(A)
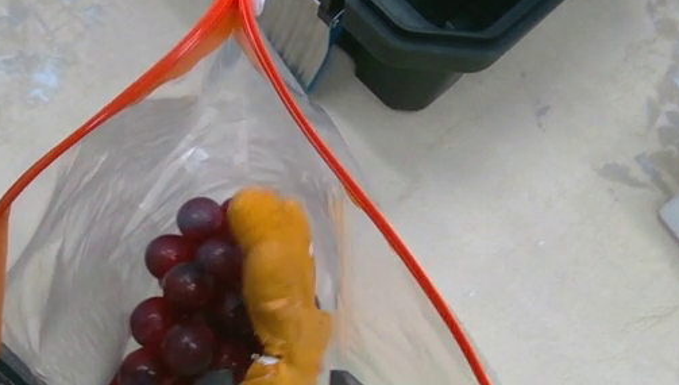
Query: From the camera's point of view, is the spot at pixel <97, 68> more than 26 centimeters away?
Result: Yep.
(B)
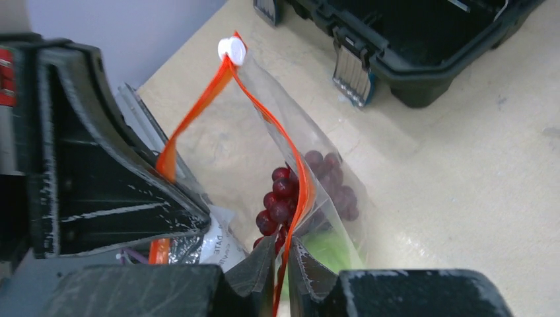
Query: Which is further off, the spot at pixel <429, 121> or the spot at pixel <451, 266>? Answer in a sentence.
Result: I think the spot at pixel <429, 121>.
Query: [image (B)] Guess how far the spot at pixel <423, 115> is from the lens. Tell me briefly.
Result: 36.9 centimeters from the camera.
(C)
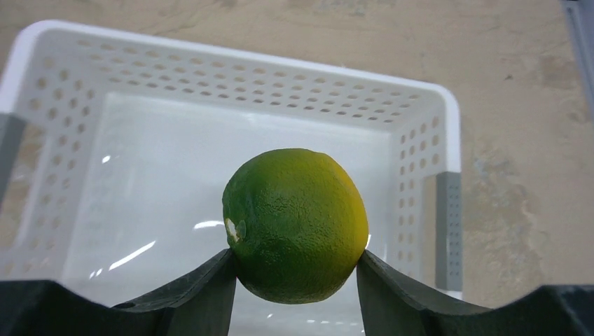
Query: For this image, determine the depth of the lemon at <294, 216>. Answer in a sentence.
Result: It's 10.8 centimeters away.
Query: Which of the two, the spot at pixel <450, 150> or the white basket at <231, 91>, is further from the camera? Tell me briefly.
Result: The white basket at <231, 91>.
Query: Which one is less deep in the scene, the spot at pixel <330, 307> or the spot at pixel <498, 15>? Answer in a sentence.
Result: The nearer one is the spot at pixel <330, 307>.
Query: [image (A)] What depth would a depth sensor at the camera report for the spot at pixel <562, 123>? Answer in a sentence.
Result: The depth is 40.8 centimeters.
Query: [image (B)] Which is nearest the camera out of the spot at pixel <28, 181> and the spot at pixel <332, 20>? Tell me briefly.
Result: The spot at pixel <28, 181>.
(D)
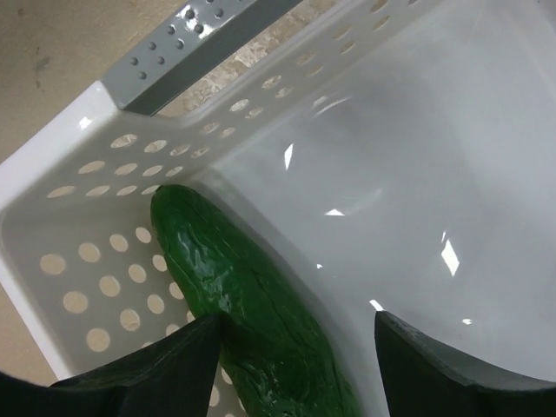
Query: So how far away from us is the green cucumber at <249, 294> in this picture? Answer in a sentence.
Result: The camera is 15.2 centimeters from the green cucumber at <249, 294>.
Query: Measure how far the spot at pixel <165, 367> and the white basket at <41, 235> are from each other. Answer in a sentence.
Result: My estimate is 7.4 centimeters.
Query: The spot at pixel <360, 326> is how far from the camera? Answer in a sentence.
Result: The spot at pixel <360, 326> sits about 17.3 centimeters away.
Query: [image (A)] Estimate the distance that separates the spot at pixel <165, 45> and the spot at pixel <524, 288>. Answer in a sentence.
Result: It comes to 27.7 centimeters.
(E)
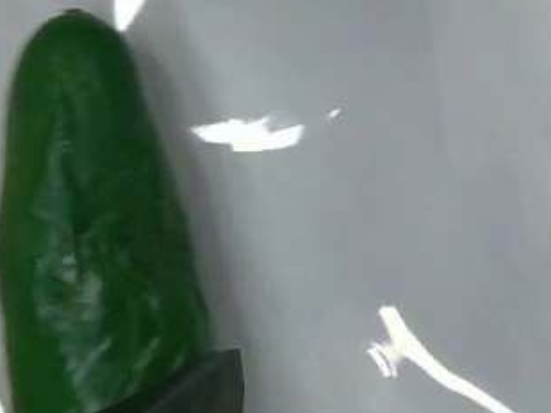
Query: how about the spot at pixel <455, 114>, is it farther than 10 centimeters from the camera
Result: Yep.
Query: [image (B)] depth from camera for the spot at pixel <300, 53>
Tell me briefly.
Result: About 45.8 centimeters.
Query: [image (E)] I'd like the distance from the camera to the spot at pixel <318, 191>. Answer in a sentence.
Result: Its depth is about 20.2 centimeters.
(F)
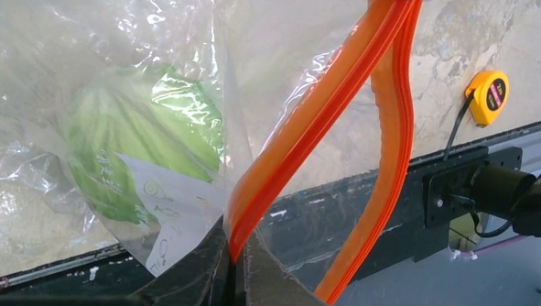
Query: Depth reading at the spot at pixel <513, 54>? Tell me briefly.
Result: Looks like 52.7 centimeters.
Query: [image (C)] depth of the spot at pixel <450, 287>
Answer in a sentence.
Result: That's 19.5 centimeters.
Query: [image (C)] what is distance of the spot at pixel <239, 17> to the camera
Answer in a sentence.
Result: I'd say 30.2 centimeters.
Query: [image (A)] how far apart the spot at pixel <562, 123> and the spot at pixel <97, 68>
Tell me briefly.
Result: 30.9 centimeters
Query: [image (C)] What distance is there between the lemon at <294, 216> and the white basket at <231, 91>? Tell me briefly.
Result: Around 17.2 centimeters.
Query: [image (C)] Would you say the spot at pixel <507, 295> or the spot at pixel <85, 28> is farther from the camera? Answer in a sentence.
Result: The spot at pixel <507, 295> sits farther back.
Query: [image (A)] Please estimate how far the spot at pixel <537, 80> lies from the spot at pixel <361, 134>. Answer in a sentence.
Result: They're about 13.1 centimeters apart.
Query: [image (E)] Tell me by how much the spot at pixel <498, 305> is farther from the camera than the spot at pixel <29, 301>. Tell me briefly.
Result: Around 2.8 centimeters deeper.
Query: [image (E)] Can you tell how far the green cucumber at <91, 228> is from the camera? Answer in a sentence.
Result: It's 17.3 centimeters away.
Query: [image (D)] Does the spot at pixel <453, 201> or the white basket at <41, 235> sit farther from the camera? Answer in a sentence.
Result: The spot at pixel <453, 201> is farther.
